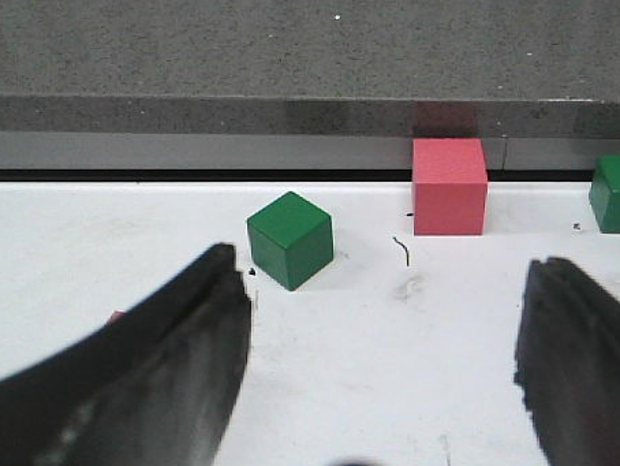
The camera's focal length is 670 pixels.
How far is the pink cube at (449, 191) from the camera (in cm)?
57.2
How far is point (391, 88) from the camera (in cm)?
58.5
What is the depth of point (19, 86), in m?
0.581
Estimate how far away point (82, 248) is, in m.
0.561
